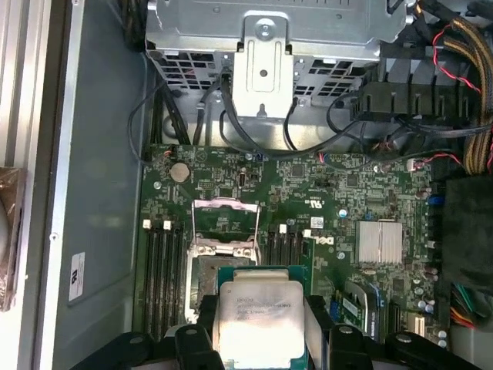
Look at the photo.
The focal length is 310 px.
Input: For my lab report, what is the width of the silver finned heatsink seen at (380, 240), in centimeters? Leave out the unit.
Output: 4.6
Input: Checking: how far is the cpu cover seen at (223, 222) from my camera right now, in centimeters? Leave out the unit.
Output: 31.8
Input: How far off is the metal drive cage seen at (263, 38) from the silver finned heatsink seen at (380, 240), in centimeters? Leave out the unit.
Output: 22.1
